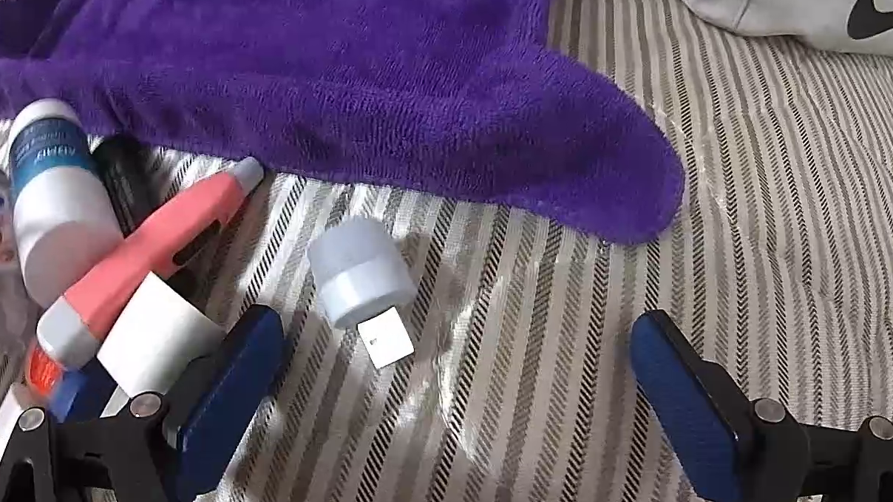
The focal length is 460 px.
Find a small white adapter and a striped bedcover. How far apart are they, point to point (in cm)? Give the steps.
Small white adapter: at (363, 281), depth ≈ 10.4 cm
Striped bedcover: at (779, 200), depth ≈ 13.9 cm
Offset across the image ≈ 14.3 cm
Depth offset = 13.9 - 10.4 = 3.5 cm
Straight-line distance = √(offset across the image² + depth offset²) = √(14.3² + 3.5²) = 14.7 cm
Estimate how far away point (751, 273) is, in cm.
12.3
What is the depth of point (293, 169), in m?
0.136
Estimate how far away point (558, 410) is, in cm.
10.3
